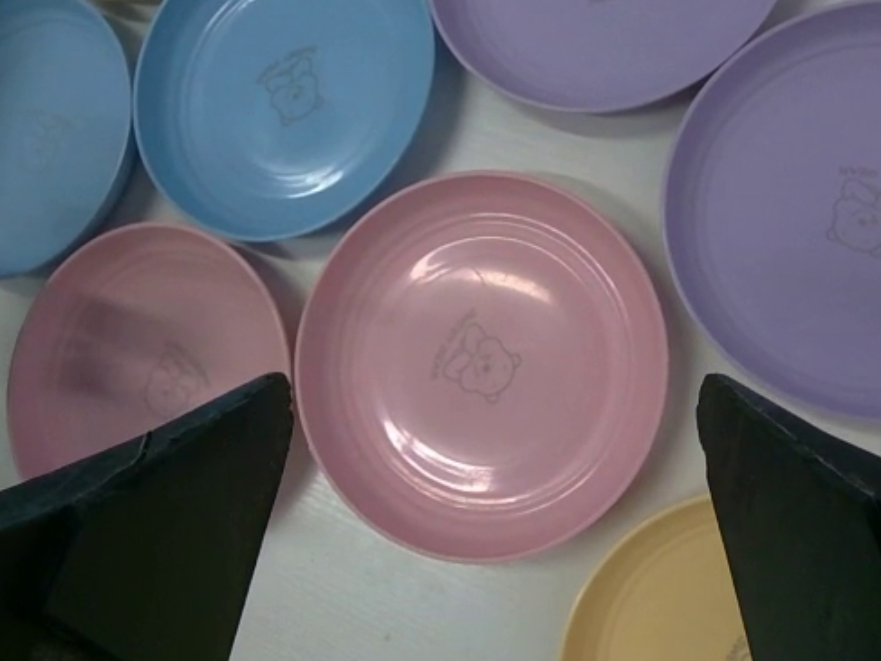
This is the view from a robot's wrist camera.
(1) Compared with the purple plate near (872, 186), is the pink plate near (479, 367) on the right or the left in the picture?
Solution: Left
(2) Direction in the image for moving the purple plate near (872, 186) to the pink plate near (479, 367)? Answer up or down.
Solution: Down
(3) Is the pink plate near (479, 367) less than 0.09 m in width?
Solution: Nope
